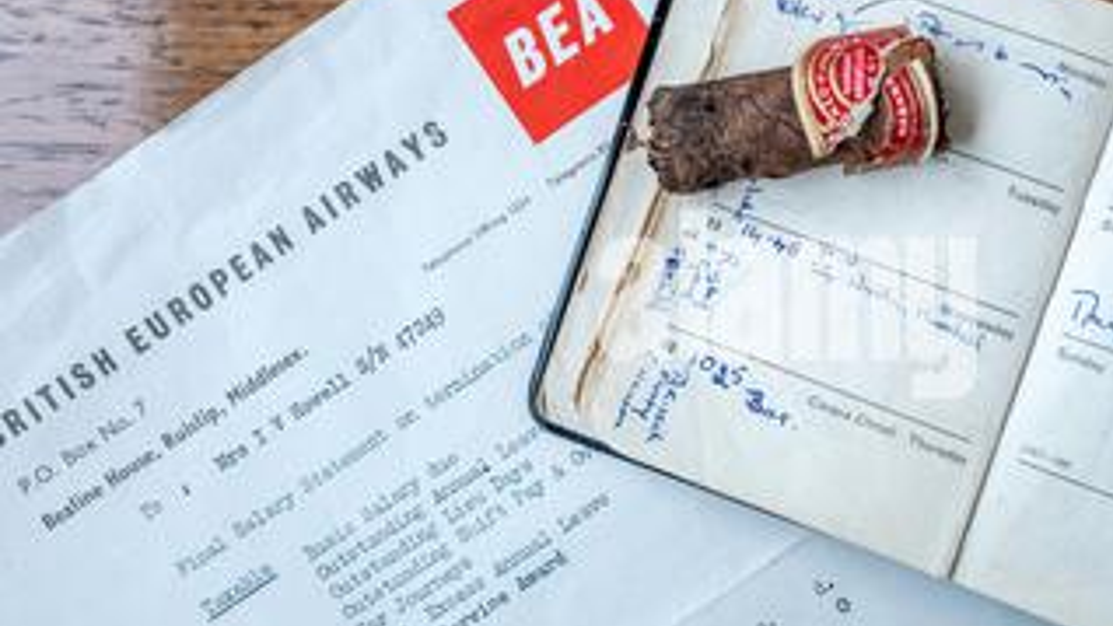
* **line length the smoked cigar stub at pixel x=803, y=113 to the open diary at pixel x=1051, y=306:** 53 mm
* **line length the point at x=509, y=155 to the point at x=131, y=176:** 63 mm
* **line length the point at x=1, y=498 to the point at x=866, y=414:** 146 mm
* **the open diary depth value:** 413 mm
* **range to the smoked cigar stub:** 404 mm
